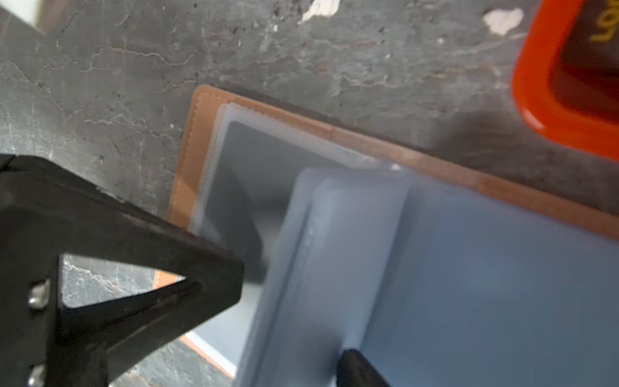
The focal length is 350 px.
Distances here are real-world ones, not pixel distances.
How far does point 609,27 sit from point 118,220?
0.13m

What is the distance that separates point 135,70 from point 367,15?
10.8 centimetres

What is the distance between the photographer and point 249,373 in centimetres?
7.7

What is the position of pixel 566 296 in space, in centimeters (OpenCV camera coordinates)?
(6.1, 2.3, 10.9)

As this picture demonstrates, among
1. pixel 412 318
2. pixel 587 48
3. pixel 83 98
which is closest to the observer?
pixel 587 48

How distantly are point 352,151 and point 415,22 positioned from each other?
1.63 inches

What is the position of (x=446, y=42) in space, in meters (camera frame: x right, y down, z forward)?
(0.039, -0.042, 0.115)

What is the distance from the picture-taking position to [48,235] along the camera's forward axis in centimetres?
7.3

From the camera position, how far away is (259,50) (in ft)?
0.44

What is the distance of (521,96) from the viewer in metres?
0.08

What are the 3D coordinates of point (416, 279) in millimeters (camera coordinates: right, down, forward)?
(30, 24, 119)

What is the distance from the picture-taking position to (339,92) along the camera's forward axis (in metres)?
0.13

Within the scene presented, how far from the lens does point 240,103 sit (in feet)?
0.45

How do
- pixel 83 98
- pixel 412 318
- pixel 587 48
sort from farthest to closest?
pixel 83 98 → pixel 412 318 → pixel 587 48

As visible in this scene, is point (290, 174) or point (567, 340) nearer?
point (567, 340)

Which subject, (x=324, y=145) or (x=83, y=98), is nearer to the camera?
(x=324, y=145)

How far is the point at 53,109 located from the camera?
0.18 metres

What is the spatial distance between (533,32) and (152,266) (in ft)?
0.33

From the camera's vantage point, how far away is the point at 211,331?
0.497 ft

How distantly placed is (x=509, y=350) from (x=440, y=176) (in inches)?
1.82

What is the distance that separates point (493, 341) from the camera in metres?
0.12

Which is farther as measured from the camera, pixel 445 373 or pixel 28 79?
pixel 28 79

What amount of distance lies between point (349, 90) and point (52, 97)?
0.567 ft
